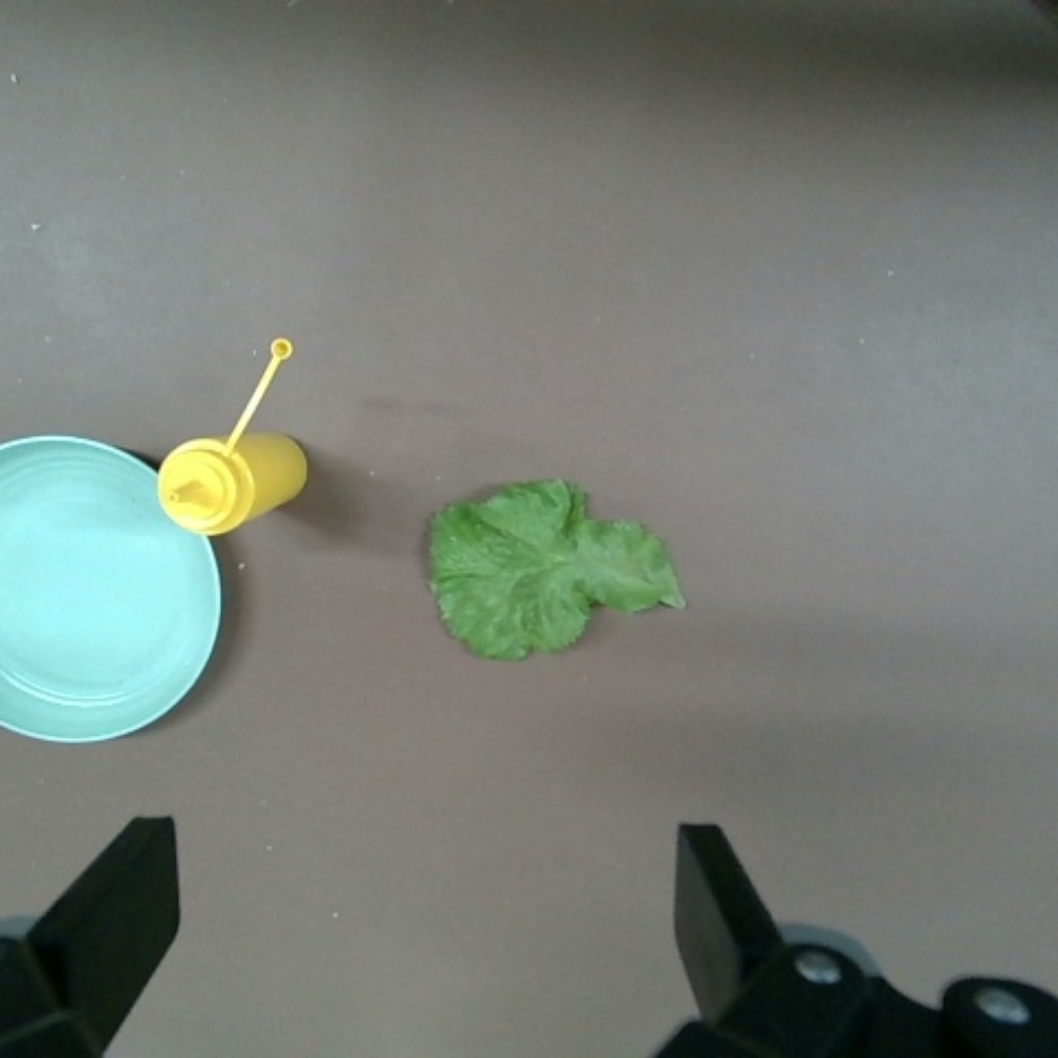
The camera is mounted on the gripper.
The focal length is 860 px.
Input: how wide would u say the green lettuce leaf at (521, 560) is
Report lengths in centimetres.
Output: ~14.6 centimetres.
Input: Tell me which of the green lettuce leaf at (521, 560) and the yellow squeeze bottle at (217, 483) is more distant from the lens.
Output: The green lettuce leaf.
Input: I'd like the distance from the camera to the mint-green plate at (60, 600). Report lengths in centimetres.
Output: ~55.8 centimetres.
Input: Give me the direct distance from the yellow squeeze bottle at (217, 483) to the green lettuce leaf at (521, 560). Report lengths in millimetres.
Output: ~218 millimetres.
